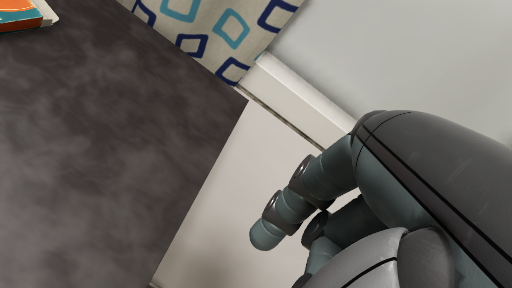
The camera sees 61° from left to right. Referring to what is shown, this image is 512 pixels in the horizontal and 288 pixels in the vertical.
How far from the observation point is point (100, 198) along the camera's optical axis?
0.439 meters

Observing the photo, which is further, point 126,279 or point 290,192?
point 126,279

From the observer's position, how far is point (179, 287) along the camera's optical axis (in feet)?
3.884

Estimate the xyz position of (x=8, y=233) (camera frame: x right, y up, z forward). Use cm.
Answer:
(-21.1, -7.6, 37.4)

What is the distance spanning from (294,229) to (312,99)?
528 mm

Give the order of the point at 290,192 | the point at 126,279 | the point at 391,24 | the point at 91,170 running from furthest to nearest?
the point at 391,24 → the point at 91,170 → the point at 126,279 → the point at 290,192

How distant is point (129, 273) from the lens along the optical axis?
1.353 ft

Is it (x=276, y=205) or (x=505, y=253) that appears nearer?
(x=505, y=253)

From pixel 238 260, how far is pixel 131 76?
23.88 inches

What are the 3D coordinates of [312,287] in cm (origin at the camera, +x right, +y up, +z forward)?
(1.2, -3.1, 9.5)

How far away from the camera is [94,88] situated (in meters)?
0.512

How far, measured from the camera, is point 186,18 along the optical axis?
62.6 cm

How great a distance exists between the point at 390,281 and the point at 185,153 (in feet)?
1.527

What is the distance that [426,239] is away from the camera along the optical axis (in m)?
0.086

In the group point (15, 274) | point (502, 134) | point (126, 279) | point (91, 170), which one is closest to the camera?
point (15, 274)

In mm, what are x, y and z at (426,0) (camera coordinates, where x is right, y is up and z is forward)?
(237, 200, 611)

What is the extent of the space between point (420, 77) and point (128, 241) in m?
0.498

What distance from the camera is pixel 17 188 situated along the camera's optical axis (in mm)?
399

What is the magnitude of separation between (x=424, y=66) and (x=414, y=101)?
6.4 cm

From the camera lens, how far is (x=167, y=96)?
57.2cm

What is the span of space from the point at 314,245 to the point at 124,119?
1.247ft

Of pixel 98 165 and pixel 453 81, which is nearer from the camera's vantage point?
pixel 98 165

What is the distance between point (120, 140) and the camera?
49.2 cm
